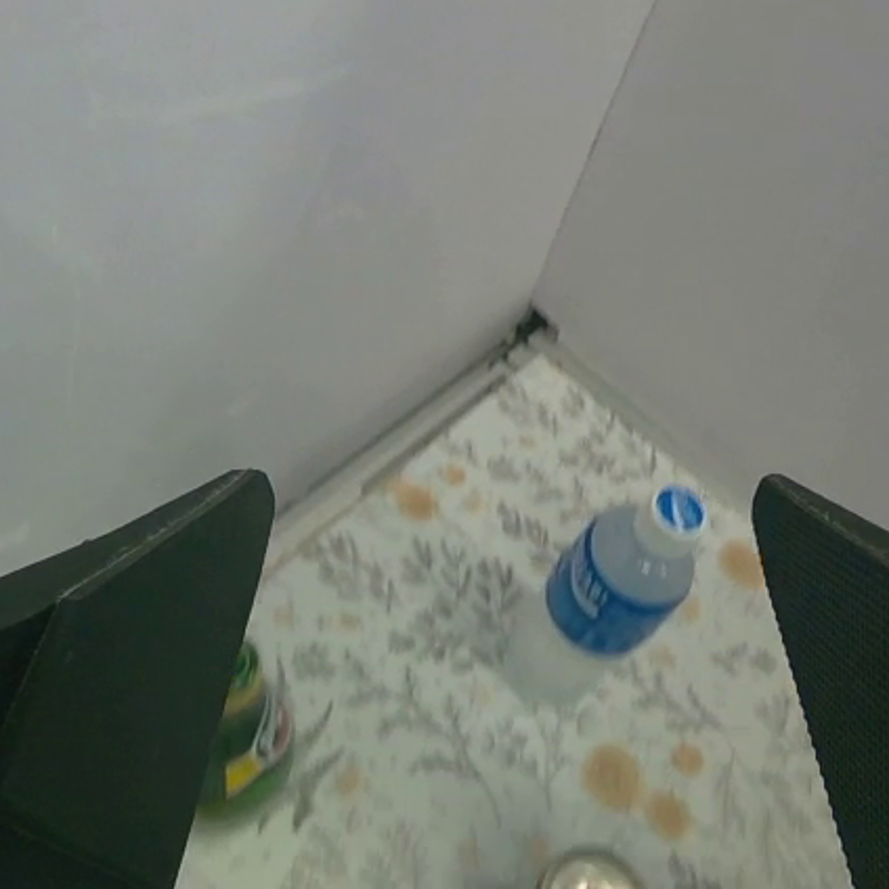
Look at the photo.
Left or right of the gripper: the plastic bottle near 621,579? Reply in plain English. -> Relative to the gripper, the plastic bottle near 621,579 is on the right.
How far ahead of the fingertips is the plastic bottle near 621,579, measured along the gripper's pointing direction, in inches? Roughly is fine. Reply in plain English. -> The forward distance from the fingertips along the gripper's axis to the plastic bottle near 621,579 is 4in.
